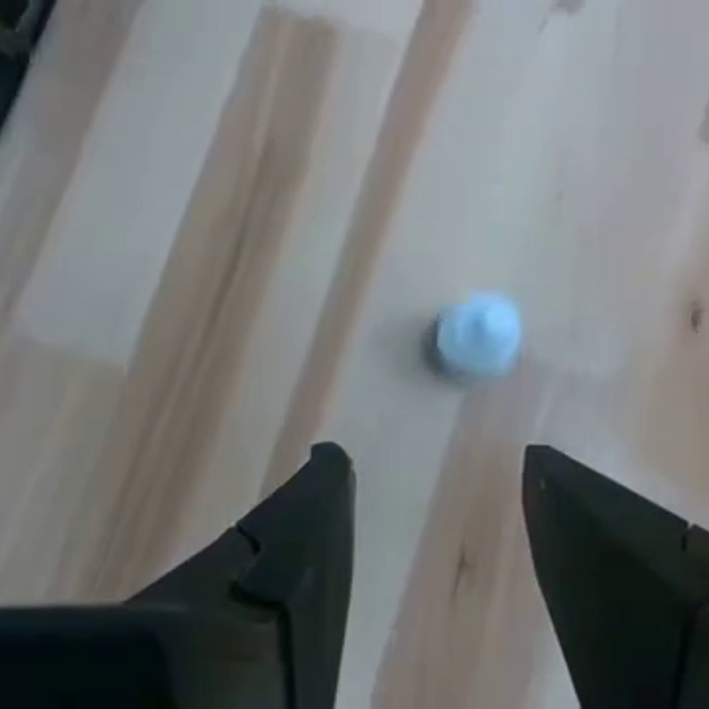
Where's the lone upright bottle seen at (479, 337) relative to you, gripper frame, all three ways? [cm]
Answer:
Right 1.0 cm / up 1.3 cm / forward 3.0 cm.
